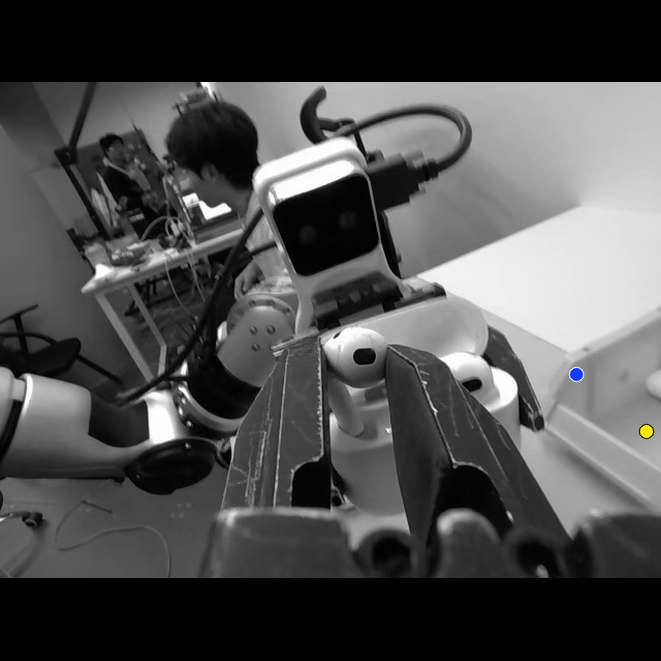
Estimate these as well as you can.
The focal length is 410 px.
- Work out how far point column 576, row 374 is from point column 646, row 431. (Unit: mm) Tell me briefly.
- Best guess: 72 millimetres.
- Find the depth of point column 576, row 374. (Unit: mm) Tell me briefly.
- It's roughly 314 millimetres from the lens.
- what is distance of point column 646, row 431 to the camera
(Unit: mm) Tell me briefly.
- Somewhere near 316 millimetres.
